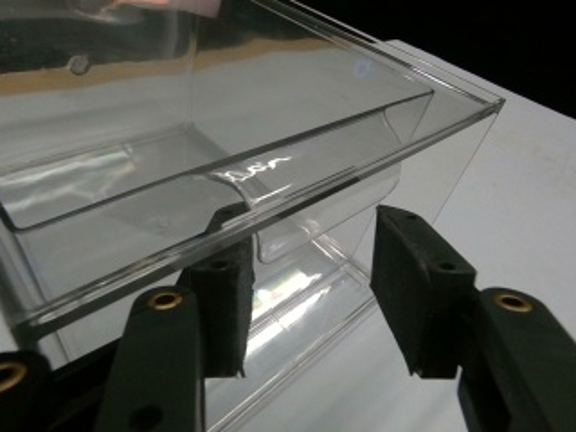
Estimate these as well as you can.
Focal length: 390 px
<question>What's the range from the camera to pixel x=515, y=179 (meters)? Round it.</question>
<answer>Approximately 0.33 m.</answer>
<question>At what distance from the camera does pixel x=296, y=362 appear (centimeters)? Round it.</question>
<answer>Approximately 17 cm.</answer>
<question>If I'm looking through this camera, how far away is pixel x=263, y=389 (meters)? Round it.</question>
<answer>Approximately 0.16 m.</answer>
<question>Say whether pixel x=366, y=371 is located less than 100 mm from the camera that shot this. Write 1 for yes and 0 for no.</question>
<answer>0</answer>
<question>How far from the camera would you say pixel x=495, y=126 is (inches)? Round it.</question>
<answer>Approximately 16 in.</answer>
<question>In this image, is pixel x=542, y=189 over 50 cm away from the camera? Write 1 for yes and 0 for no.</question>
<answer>0</answer>
